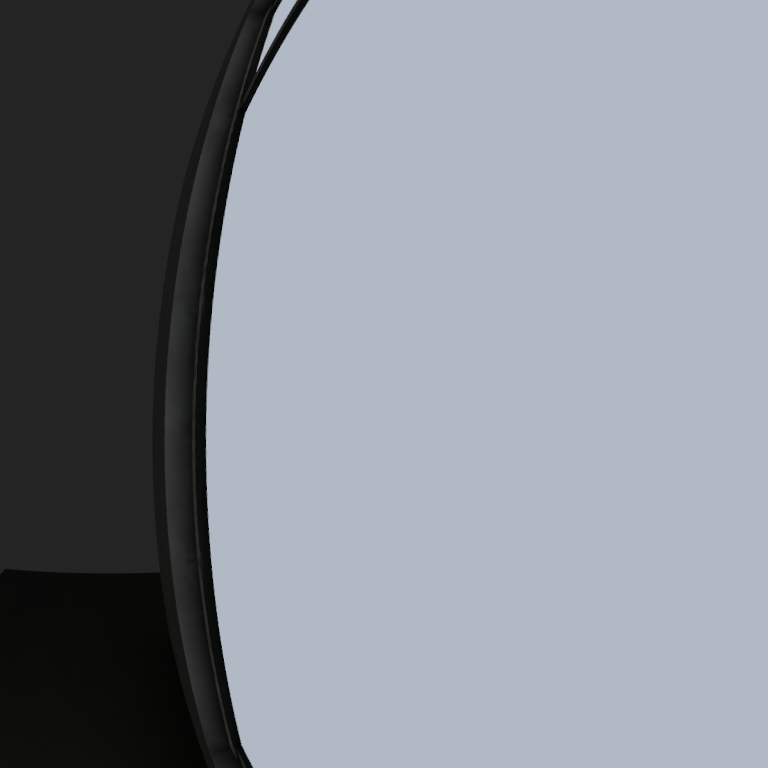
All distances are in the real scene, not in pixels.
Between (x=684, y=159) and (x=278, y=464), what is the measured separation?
0.784 feet

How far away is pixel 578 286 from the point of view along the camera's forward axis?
3.16 inches

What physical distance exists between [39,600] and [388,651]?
116.37 inches

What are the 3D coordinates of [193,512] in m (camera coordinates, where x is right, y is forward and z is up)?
(-0.269, 0.502, -0.182)

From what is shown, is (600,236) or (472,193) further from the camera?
(472,193)

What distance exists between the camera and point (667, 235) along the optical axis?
6.2 cm

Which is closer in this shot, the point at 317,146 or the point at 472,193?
the point at 472,193

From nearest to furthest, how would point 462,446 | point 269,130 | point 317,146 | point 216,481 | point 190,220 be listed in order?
1. point 462,446
2. point 317,146
3. point 269,130
4. point 216,481
5. point 190,220

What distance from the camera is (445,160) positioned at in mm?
120

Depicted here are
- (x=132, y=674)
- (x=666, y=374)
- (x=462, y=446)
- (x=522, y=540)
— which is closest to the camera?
(x=666, y=374)

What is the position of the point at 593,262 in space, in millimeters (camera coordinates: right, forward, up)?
(46, 77, 27)

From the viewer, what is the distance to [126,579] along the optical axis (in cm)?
231.8

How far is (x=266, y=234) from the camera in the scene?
0.30 meters

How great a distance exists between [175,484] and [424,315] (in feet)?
1.65

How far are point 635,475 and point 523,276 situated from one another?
54 mm

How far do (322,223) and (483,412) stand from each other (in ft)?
0.49

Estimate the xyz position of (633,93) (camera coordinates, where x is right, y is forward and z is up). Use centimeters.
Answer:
(5.8, 6.3, 6.8)

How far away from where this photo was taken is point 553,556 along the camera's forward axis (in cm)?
8.1

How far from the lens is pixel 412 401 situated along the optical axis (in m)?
0.13

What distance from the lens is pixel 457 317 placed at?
113 mm

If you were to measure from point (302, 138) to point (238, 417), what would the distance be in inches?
9.20

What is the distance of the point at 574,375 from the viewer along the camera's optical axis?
0.08 metres

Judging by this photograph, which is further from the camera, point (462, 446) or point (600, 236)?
point (462, 446)
